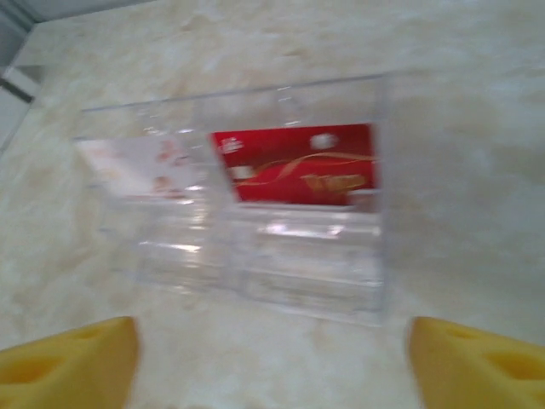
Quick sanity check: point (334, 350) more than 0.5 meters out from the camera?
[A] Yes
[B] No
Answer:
B
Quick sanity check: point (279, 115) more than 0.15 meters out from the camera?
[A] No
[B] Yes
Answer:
B
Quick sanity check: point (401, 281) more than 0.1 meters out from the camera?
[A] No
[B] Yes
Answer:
B
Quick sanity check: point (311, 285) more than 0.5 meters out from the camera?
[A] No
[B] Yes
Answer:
A
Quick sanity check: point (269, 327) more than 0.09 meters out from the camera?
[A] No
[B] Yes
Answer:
B
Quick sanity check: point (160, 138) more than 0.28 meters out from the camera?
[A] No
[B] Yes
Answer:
A
